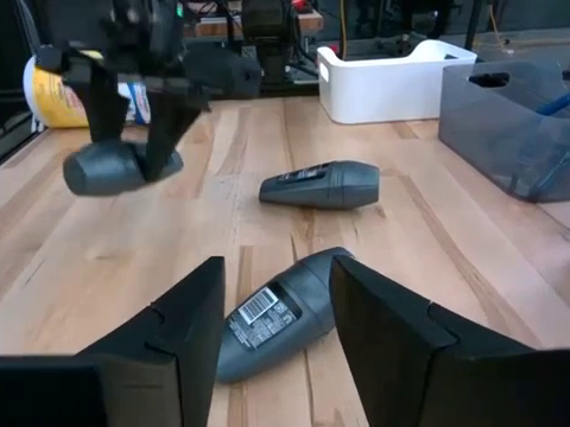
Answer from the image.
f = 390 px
how far away is point (103, 136) from the camera in this shot
(in meters)
=> Roughly 0.314 metres.
For this image, determine the depth of point (189, 177). (in meters)
=> Roughly 0.427 metres.
Point (328, 97) or point (184, 255): which one is farther away from the camera?
=> Point (328, 97).
For this photo, is point (329, 330) or point (187, 218) closer to the camera?
=> Point (329, 330).
Distance of point (264, 138) from the lens? (in meters)
=> Roughly 0.517 metres.
